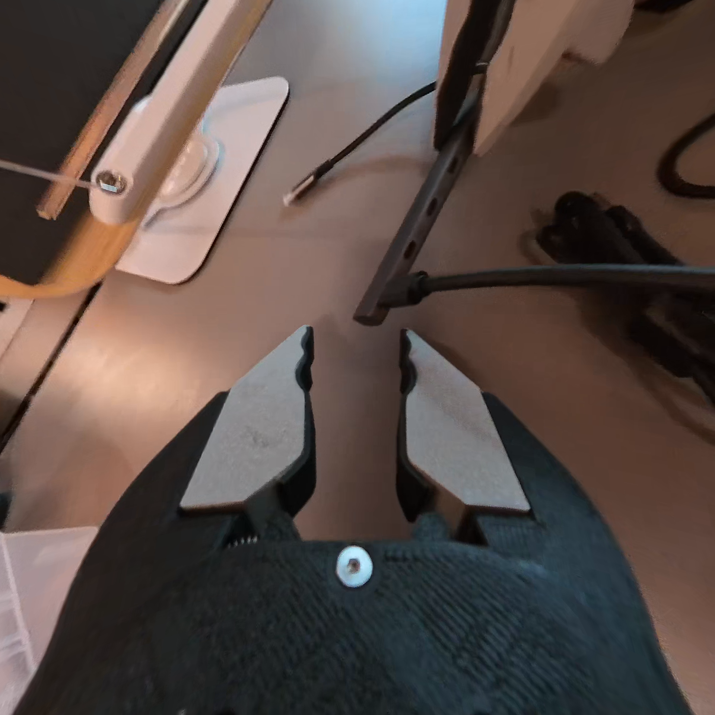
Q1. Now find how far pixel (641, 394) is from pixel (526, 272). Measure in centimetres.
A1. That's roughly 9.2 cm.

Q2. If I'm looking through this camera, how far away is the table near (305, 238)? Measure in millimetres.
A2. Somewhere near 221 mm.

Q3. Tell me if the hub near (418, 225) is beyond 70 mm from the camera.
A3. yes

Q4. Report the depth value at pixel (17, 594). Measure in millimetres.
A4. The camera is 151 mm from pixel (17, 594).

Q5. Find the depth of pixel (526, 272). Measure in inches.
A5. Roughly 3.1 in from the viewpoint.

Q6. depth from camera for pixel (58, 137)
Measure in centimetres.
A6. Close to 15.1 cm.

